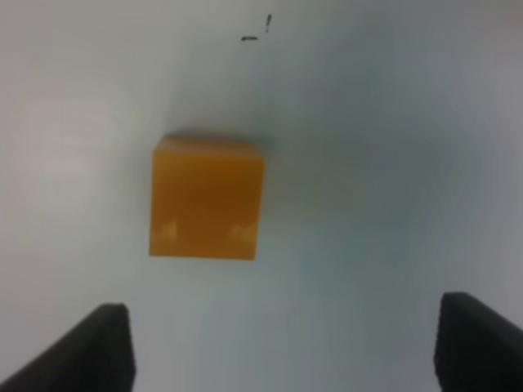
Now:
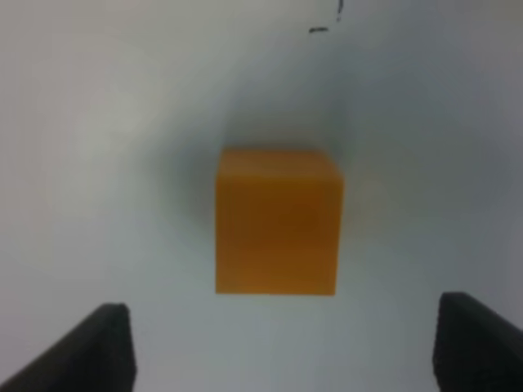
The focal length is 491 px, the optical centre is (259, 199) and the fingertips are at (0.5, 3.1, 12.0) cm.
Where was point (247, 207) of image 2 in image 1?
[179, 180]
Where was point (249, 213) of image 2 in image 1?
[181, 185]
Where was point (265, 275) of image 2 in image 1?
[193, 240]
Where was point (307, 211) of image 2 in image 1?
[231, 185]
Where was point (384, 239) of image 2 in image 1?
[302, 223]
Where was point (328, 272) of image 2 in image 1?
[249, 239]
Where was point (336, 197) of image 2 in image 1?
[256, 174]
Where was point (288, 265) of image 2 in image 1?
[214, 232]
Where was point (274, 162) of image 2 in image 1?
[207, 147]
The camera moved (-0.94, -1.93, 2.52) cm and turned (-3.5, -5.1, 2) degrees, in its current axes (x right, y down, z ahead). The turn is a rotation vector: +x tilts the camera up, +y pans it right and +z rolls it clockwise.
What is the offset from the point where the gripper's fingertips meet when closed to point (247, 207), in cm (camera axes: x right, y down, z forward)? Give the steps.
Match in image 1: (179, 180)
Lens distortion: small
Without the rotation = (179, 180) rotated by (3.5, 5.1, -2) degrees = (222, 152)
Shift in y = 152 - 207 = -55 px
Pixels from centre = 152 - 199 = -47 px
Depth = (focal length * move down - pixels from centre * move ahead) / shift = (491 * (-1.93) - (-47) * 2.52) / (-55) = (-947.63 - (-118.44)) / (-55) = -829.19 / (-55) = 15.1 cm
Right of the camera = (x - centre x) * depth / focal length = (247 - 259) * 15.1 / 491 = -0.4 cm
Down from the camera = (y - centre y) * depth / focal length = (207 - 199) * 15.1 / 491 = 0.2 cm
Offset = (right, down, depth) - fingertips = (-0.4, 0.2, 15.1) - (0.5, 3.1, 12.0) = (-0.9, -2.9, 3.1) cm
Between the fingers? no
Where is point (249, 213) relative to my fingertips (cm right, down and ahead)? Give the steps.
Match in image 1: (181, 185)
Lens distortion: small
Without the rotation = (181, 185) rotated by (3.5, 5.1, -2) degrees = (224, 157)
Shift in y = 157 - 213 = -56 px
Pixels from centre = 157 - 199 = -42 px
Depth = (focal length * move down - pixels from centre * move ahead) / shift = (491 * (-1.93) - (-42) * 2.52) / (-56) = (-947.63 - (-105.84)) / (-56) = -841.79 / (-56) = 15.0 cm
Right of the camera = (x - centre x) * depth / focal length = (249 - 259) * 15.0 / 491 = -0.3 cm
Down from the camera = (y - centre y) * depth / focal length = (213 - 199) * 15.0 / 491 = 0.4 cm
Offset = (right, down, depth) - fingertips = (-0.3, 0.4, 15.0) - (0.5, 3.1, 12.0) = (-0.8, -2.7, 3.0) cm
Between the fingers? no
